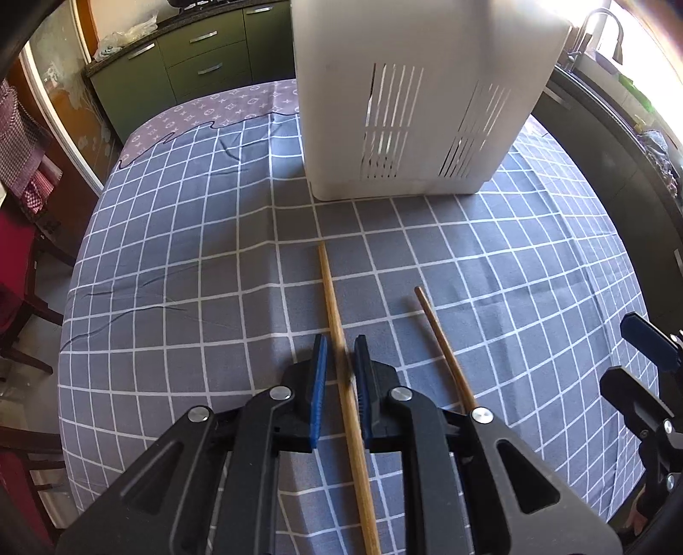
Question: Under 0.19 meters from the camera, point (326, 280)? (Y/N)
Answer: Y.

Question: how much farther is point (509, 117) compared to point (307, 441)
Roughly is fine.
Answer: 0.04 meters.

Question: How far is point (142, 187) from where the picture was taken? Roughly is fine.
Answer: 0.18 meters.

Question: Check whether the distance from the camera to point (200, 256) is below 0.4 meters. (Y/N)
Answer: Y.

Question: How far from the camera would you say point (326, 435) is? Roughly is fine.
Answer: 0.11 meters.

